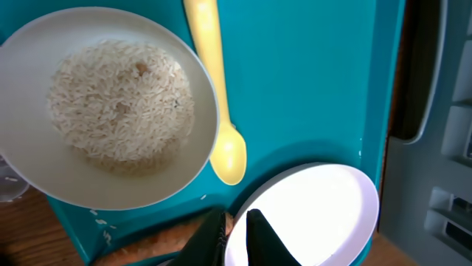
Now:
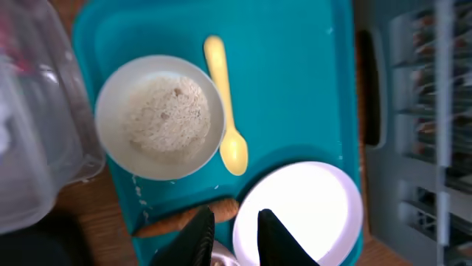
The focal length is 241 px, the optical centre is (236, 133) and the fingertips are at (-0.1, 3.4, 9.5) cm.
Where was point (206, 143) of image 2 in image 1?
[190, 147]
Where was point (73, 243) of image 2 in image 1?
out of view
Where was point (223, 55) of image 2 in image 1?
[213, 10]
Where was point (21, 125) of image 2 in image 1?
out of view
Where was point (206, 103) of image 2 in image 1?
[187, 86]
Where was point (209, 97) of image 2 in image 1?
[191, 76]
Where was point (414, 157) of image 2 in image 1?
[462, 163]
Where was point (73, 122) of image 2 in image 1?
out of view
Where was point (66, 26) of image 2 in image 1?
out of view
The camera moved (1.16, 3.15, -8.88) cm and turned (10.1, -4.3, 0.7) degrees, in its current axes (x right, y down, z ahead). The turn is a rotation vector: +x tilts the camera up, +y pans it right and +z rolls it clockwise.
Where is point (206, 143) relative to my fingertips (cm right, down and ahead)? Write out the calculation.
Match in image 1: (190, 147)
Lens distortion: small
Corrected for the turn = (190, 147) rotated by (-10.1, 4.3, -0.7) degrees = (208, 191)
Shift in y = 191 - 143 = 48 px
Pixels from centre = 191 - 133 = 58 px
Depth = (focal length × move down - pixels from centre × move ahead) / shift = (241 × 3.15 - 58 × (-8.88)) / 48 = (759.15 - (-515.04)) / 48 = 1274.19 / 48 = 26.5 cm
Right of the camera = (x - centre x) × depth / focal length = (206 - 236) × 26.5 / 241 = -3.3 cm
Down from the camera = (y - centre y) × depth / focal length = (143 - 133) × 26.5 / 241 = 1.1 cm
Offset = (right, down, depth) - fingertips = (-3.3, 1.1, 26.5) - (-0.1, 3.4, 9.5) = (-3.2, -2.3, 17.0) cm
Between the fingers? no
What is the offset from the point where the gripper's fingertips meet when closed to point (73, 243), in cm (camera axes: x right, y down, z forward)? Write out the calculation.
Match in image 1: out of view, so can't triangulate
Depth ≈ 25.4 cm
Right of the camera ≈ -17.5 cm
Down from the camera ≈ 11.7 cm
Offset = (right, down, depth) - fingertips = (-17.5, 11.7, 25.4) - (-0.1, 3.4, 9.5) = (-17.4, 8.3, 15.9) cm
Between the fingers? no
